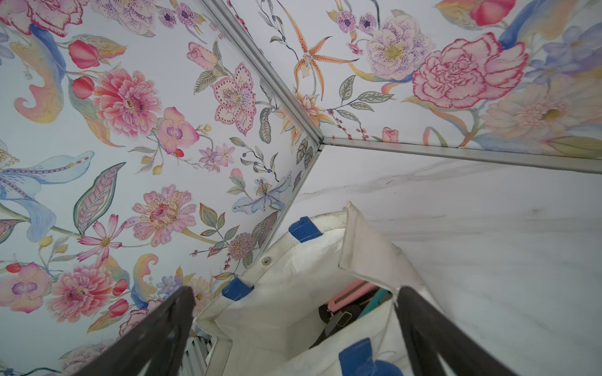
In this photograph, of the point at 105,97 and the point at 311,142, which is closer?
the point at 105,97

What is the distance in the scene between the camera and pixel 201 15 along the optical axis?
0.492 metres

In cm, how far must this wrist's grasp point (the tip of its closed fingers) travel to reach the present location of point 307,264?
26.3

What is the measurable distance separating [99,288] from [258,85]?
2.015ft

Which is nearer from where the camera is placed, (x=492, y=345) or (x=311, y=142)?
(x=492, y=345)

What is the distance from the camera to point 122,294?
0.513 metres

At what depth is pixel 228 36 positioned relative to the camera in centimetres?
53.6

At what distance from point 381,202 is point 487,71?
0.932 feet

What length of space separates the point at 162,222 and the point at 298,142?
46.7cm

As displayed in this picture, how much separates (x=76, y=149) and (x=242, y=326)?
44.9cm

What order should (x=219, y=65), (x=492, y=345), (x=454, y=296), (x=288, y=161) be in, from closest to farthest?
(x=492, y=345) < (x=454, y=296) < (x=219, y=65) < (x=288, y=161)

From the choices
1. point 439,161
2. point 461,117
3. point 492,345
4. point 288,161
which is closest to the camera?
point 492,345

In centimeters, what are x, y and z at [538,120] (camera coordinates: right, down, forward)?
(40.2, -9.1, 34.4)

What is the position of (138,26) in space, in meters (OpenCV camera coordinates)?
(-0.318, -0.294, 0.430)

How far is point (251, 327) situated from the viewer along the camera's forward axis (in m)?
0.381

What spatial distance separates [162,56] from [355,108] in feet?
1.547

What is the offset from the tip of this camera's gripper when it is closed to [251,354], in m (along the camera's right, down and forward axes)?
(-0.067, 0.204, 0.233)

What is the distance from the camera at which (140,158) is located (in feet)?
1.573

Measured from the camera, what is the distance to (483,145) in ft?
1.414

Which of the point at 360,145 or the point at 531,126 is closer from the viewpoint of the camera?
the point at 531,126

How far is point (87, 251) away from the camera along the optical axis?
45.6 centimetres

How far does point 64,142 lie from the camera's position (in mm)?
401

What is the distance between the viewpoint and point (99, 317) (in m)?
0.494

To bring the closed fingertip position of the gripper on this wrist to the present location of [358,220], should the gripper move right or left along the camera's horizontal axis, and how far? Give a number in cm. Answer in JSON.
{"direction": "right", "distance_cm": 8.1}

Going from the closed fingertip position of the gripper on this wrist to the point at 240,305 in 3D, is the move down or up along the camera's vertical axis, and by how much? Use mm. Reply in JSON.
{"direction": "down", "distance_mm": 143}

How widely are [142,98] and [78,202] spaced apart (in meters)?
0.238

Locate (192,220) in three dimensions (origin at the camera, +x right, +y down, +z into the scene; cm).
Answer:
(-28.0, 10.2, 57.9)
